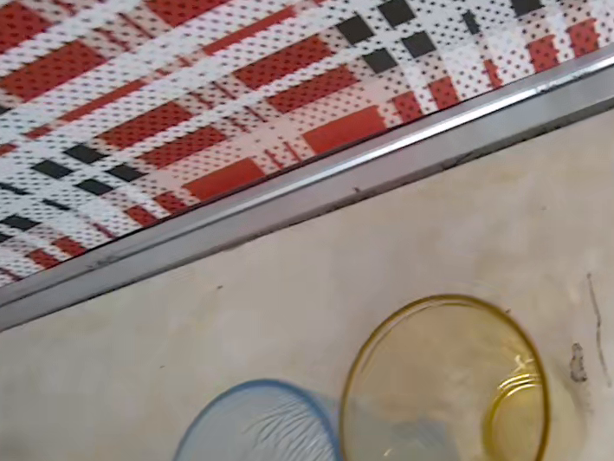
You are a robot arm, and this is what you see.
The estimated depth of the surface at <3, 169> from the camera is 51.9cm.
The camera sees the surface at <291, 340> at a depth of 43.2cm.
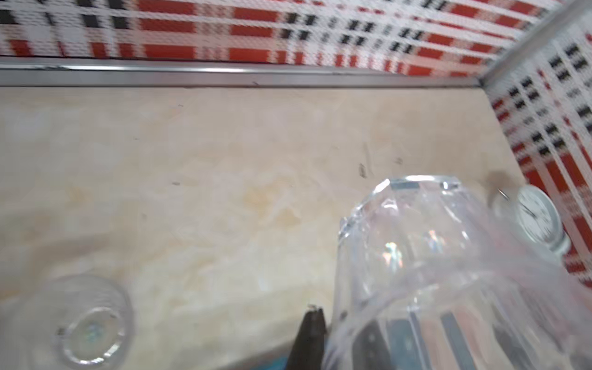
The estimated depth of the surface at <181, 1> from the camera is 41.0cm.
The camera sees the surface at <271, 41> at a depth of 50.9cm.
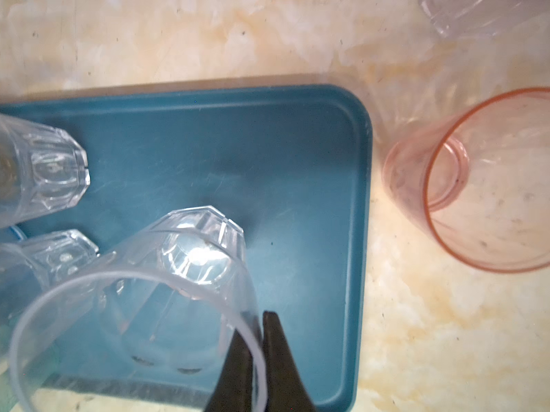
The estimated depth of the surface at <295, 380> from the camera is 6.4cm.
The camera sees the surface at <216, 373> at a depth of 10.7cm.
